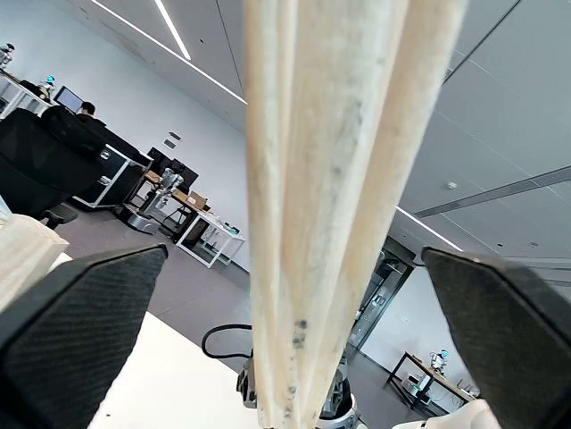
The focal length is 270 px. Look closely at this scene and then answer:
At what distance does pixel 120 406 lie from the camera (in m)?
0.381

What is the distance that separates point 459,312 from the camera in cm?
6.5

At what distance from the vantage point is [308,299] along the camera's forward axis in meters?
0.067

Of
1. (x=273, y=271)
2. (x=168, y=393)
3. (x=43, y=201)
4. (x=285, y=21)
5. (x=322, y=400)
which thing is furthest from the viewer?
(x=43, y=201)

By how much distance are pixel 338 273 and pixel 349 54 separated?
4.5 centimetres

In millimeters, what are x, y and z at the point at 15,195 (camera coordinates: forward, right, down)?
(1260, -1300, -180)

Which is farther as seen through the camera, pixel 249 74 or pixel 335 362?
pixel 335 362

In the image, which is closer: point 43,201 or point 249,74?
point 249,74

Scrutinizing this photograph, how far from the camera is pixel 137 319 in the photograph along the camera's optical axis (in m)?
0.070

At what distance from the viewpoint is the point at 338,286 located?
70 mm

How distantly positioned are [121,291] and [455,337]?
0.081 meters

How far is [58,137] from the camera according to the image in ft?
4.681

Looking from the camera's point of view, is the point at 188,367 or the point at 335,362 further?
the point at 188,367

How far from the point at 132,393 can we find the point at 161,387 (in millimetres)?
56

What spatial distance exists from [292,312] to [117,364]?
1.64 inches

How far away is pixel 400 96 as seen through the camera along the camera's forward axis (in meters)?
0.049

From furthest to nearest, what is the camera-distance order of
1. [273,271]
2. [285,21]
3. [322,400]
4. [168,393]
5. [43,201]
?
[43,201], [168,393], [322,400], [273,271], [285,21]

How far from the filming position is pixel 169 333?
2.009ft

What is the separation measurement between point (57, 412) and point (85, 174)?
72.09 inches

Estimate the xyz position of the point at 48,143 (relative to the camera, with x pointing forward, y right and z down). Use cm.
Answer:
(139.7, -126.1, -46.8)

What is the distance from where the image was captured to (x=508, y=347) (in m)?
0.051

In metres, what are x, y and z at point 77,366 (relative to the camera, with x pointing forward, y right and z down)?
(0.050, -0.039, 0.025)

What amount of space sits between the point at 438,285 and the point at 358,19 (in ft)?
0.214
